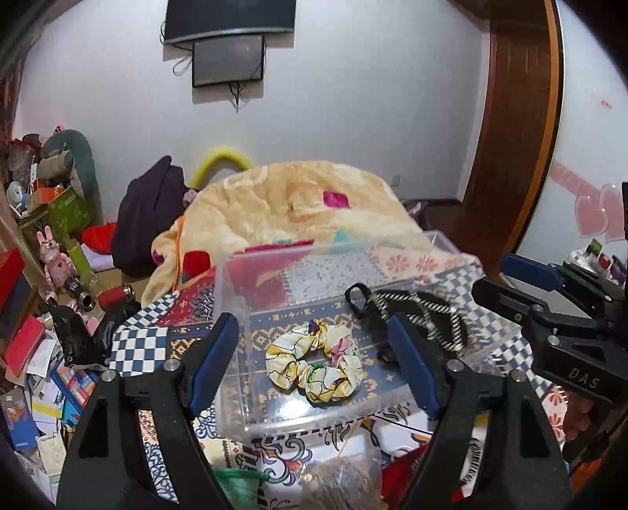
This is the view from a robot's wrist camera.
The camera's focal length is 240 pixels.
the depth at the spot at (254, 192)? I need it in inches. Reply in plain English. 27.7in.
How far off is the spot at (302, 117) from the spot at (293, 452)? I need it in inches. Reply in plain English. approx 60.5in
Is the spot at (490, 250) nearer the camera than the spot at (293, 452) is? Nope
